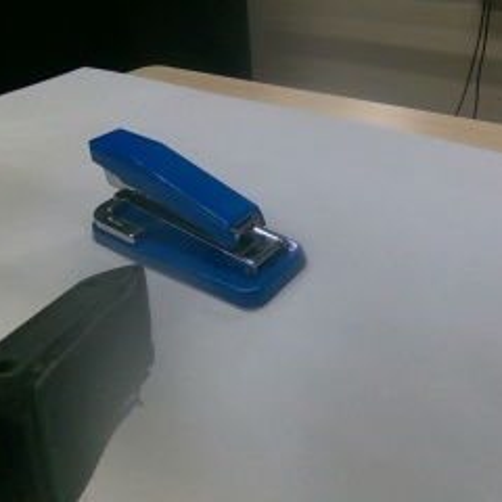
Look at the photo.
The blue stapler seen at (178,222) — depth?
24.5 cm
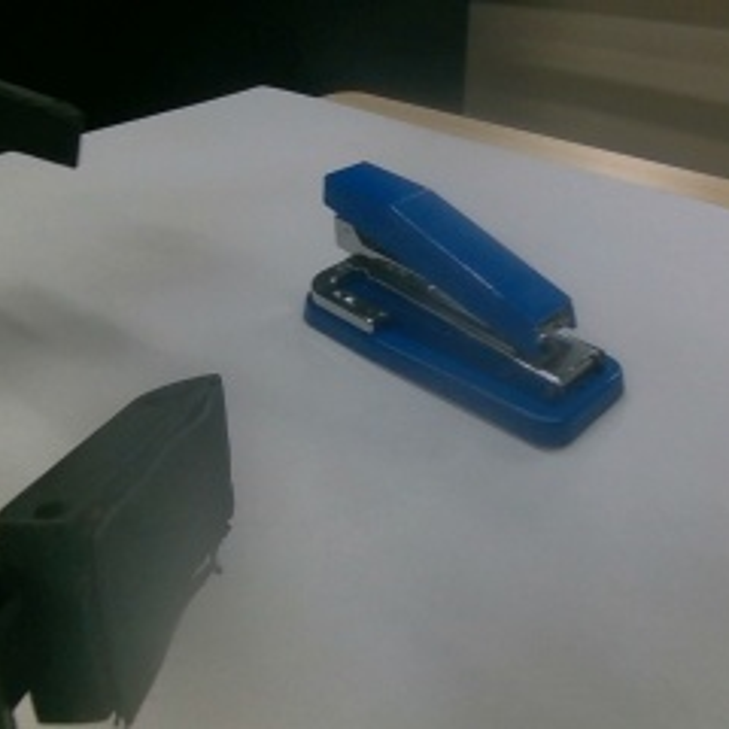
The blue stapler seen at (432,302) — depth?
24.8 cm
